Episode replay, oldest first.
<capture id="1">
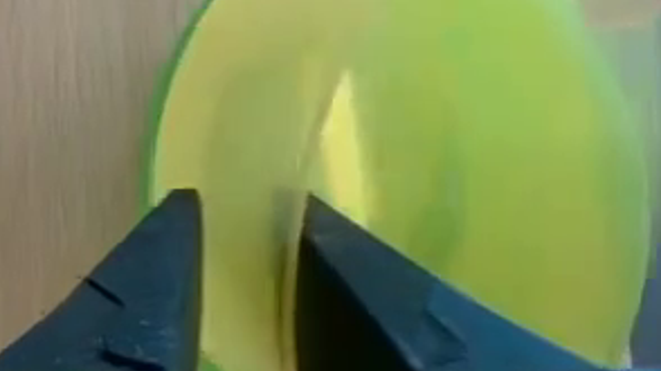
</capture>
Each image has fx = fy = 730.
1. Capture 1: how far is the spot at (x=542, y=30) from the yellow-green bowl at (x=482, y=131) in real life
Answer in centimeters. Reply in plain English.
Measured in 3D, the distance from the yellow-green bowl at (x=482, y=131) to the spot at (x=542, y=30) is 2.1 cm.
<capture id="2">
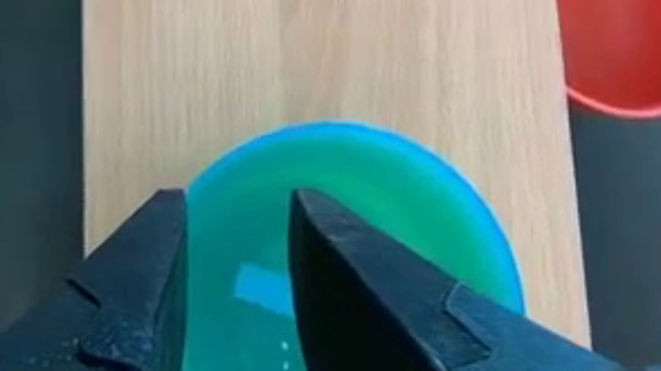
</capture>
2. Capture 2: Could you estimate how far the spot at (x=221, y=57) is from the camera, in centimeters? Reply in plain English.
Looking through the camera, the spot at (x=221, y=57) is about 27.5 cm away.
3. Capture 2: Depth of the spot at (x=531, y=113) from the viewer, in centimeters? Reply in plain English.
From where the picture was taken, the spot at (x=531, y=113) is about 31.5 cm away.
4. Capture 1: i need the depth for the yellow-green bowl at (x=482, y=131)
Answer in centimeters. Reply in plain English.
The estimated depth of the yellow-green bowl at (x=482, y=131) from the camera is 14.6 cm.
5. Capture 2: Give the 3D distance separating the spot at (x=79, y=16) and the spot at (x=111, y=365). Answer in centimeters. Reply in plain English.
distance from the spot at (x=79, y=16) to the spot at (x=111, y=365) is roughly 37.2 cm
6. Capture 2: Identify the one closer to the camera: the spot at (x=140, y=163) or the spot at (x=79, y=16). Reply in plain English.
From the camera's viewpoint, the closer of the spot at (x=140, y=163) and the spot at (x=79, y=16) is the spot at (x=140, y=163).
